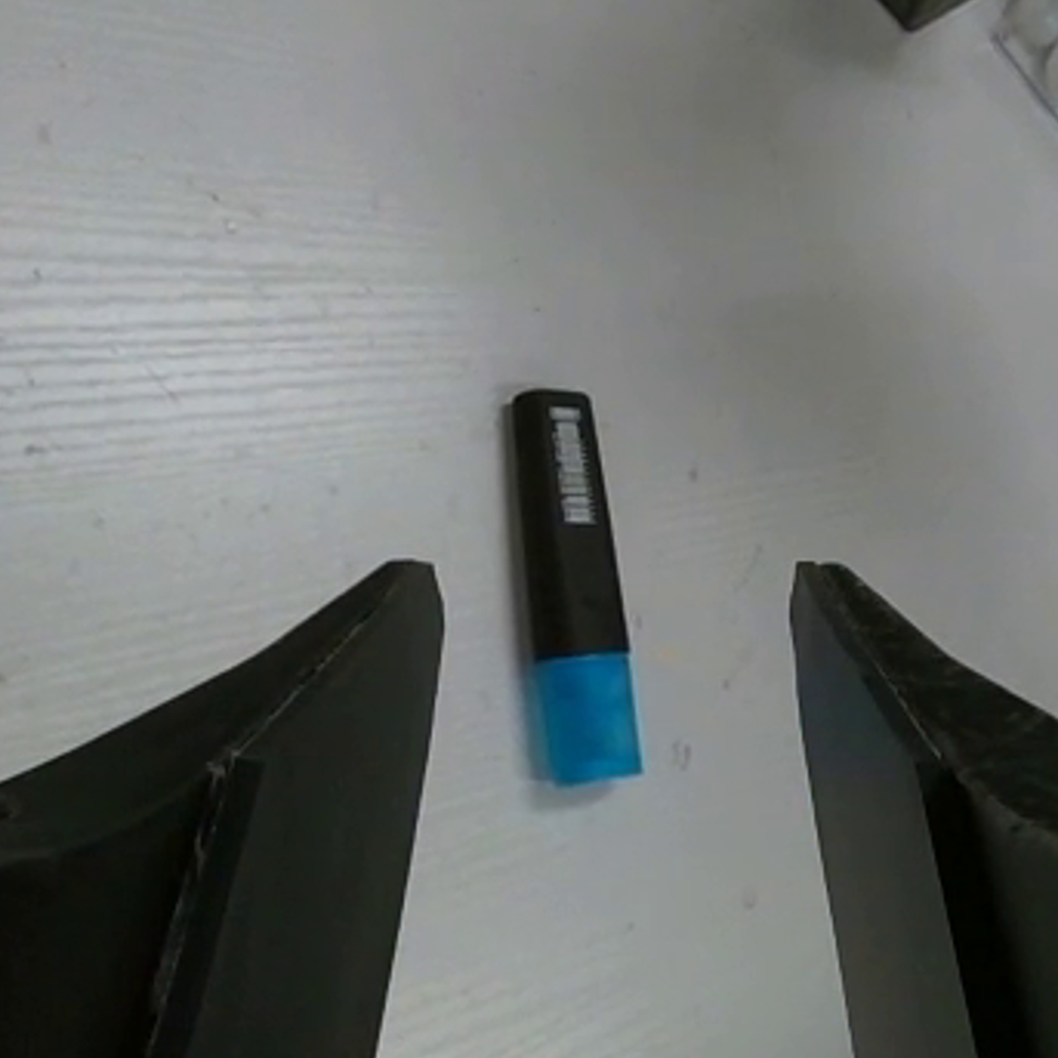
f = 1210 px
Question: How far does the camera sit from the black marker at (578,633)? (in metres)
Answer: 0.311 metres.

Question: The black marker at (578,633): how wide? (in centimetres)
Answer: 2.5 centimetres wide.

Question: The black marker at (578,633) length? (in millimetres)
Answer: Somewhere around 102 millimetres.

